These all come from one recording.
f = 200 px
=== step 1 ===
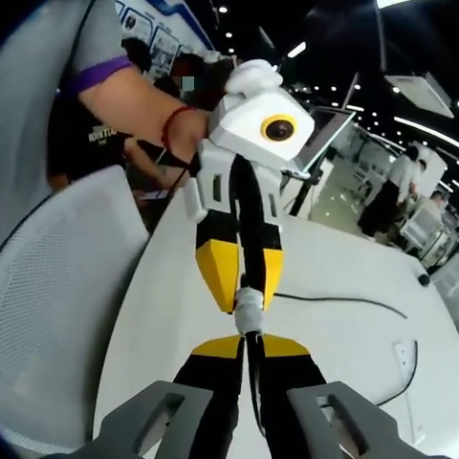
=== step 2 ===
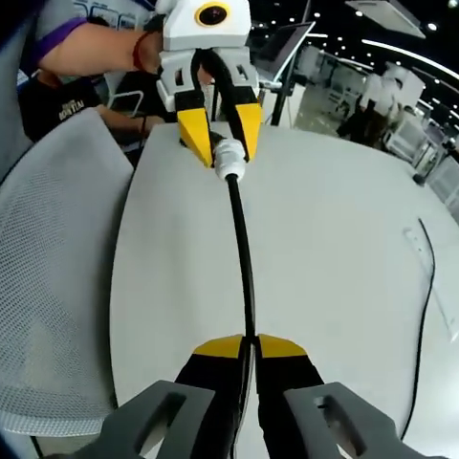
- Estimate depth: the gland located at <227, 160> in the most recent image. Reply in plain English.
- In camera coordinates, the gland located at <227, 160> in the most recent image has a depth of 11.7 cm.
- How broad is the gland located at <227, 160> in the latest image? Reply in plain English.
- The width across the gland located at <227, 160> in the latest image works out to 1.9 cm.
